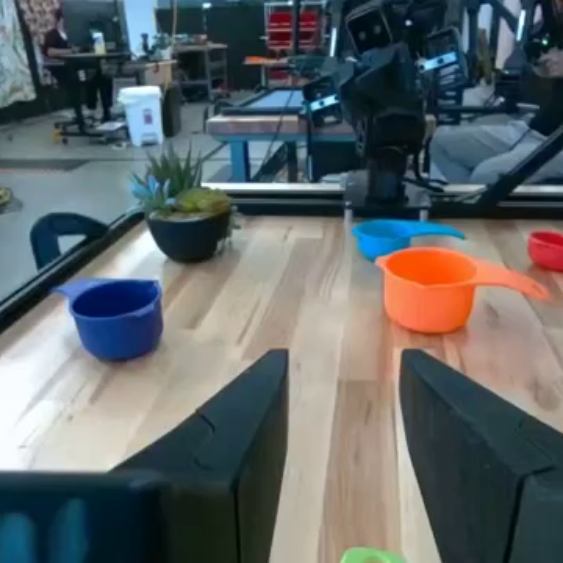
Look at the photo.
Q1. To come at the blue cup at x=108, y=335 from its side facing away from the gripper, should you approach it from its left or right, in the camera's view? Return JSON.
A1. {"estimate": "left"}

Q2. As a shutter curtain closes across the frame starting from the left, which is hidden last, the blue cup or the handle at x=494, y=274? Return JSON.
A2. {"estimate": "the handle"}

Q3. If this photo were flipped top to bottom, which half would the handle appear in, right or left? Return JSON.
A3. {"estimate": "right"}

